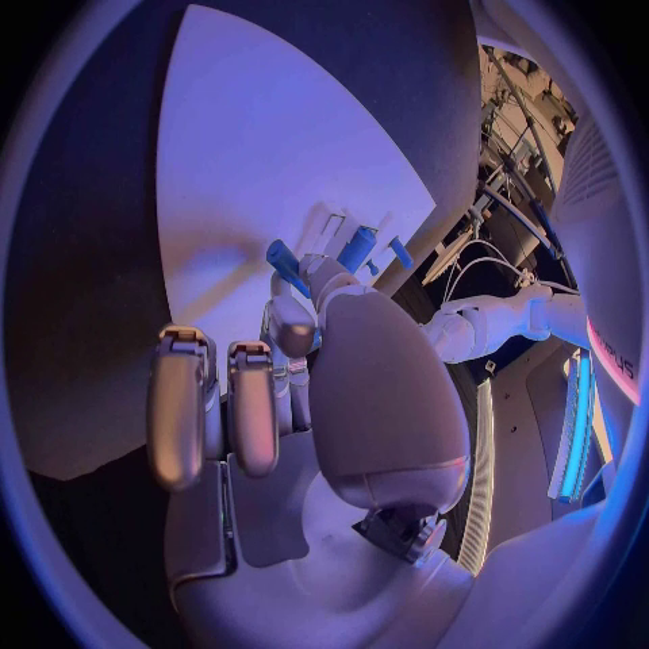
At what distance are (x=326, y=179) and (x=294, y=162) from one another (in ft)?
0.10

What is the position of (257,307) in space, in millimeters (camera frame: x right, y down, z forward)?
(-64, -14, 181)

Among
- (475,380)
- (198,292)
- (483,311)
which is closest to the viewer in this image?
(198,292)

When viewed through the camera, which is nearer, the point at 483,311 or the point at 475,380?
the point at 483,311

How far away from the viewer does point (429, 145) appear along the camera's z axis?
0.459ft

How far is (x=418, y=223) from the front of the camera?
0.28 m

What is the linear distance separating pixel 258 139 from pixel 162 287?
3.67 inches

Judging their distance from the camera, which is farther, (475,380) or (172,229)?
(475,380)

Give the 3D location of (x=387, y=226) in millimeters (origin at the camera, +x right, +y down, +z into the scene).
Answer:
(91, -105, 220)

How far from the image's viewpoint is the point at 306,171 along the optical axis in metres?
0.10

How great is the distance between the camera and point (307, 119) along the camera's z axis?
0.07m

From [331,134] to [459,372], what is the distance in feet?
8.97

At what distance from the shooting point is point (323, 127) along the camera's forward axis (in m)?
0.08

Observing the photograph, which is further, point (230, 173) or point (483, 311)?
point (483, 311)

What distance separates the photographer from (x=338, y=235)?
15.2 cm

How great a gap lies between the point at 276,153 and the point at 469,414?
275.3 centimetres

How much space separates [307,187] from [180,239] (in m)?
0.08

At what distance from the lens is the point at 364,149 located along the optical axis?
108 mm

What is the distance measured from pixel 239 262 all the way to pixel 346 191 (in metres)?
0.10

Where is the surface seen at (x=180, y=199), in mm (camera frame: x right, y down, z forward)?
(-68, -49, 66)

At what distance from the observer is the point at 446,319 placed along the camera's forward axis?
1.113 ft

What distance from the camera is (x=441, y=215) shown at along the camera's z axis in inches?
13.85

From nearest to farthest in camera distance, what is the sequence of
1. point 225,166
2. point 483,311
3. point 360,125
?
point 225,166 → point 360,125 → point 483,311
